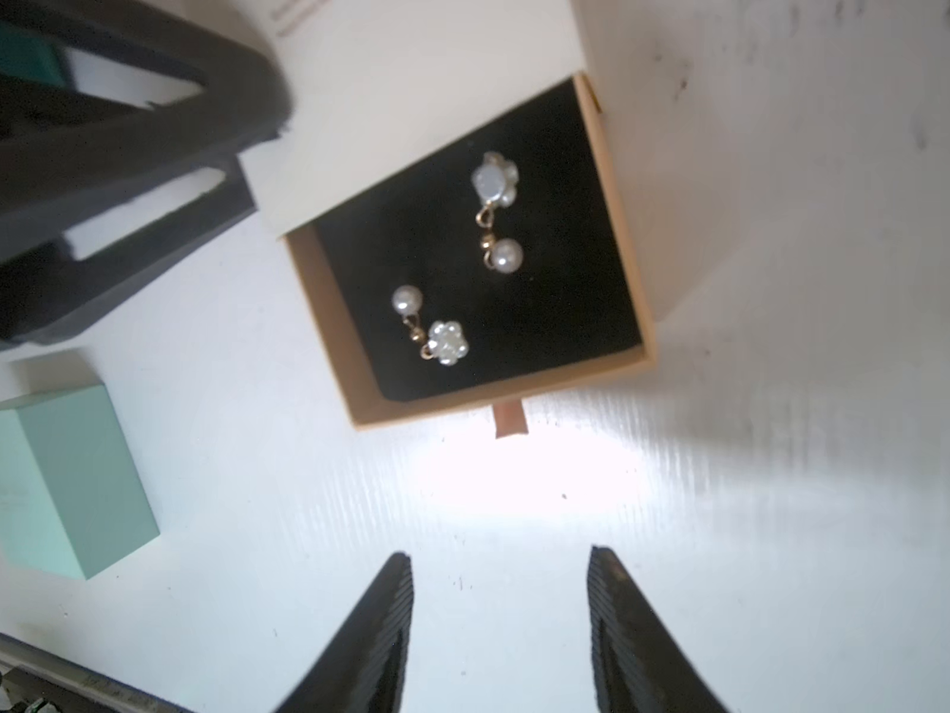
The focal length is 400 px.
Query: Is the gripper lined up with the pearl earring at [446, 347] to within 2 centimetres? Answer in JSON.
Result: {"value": false}
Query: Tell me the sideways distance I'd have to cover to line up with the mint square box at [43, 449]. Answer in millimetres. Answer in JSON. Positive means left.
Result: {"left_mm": 230}
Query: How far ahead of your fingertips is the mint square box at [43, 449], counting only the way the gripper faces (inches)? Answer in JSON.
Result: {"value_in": 3.9}
